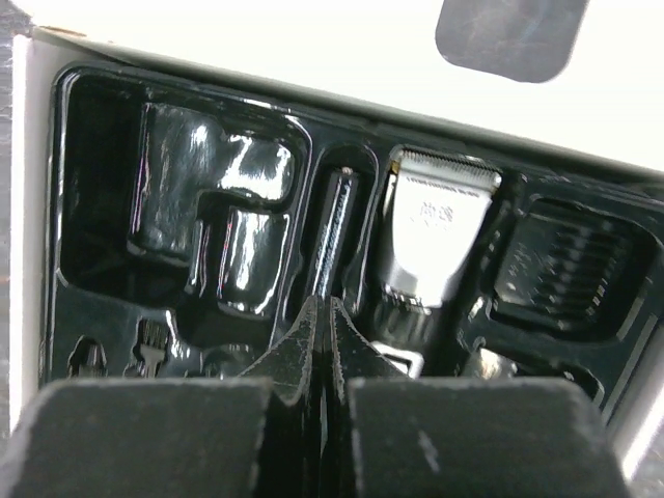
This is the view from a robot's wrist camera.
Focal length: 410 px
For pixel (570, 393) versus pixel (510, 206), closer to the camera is pixel (570, 393).
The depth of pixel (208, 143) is 203 millimetres.
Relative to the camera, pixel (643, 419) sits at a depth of 158 millimetres.
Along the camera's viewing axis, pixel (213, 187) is 208 millimetres out.
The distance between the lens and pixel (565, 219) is 153 millimetres.
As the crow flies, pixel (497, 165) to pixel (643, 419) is 116 millimetres.
